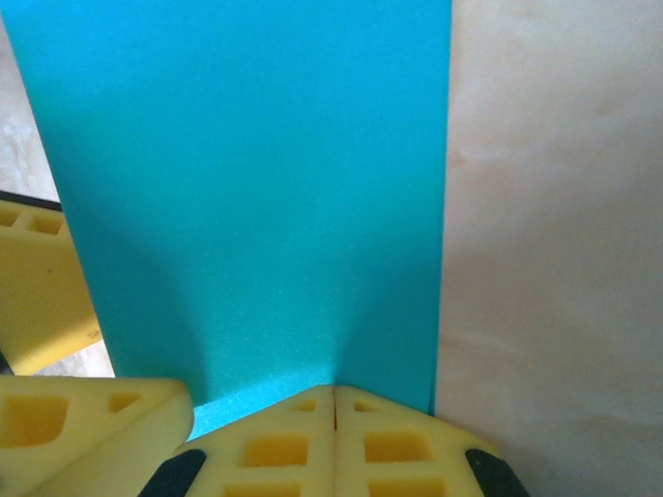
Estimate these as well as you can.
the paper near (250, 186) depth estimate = 7.6 centimeters
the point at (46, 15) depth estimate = 7.2 centimeters
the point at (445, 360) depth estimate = 7.1 centimeters
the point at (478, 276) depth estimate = 6.3 centimeters
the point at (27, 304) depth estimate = 11.8 centimeters
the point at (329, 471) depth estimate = 5.9 centimeters
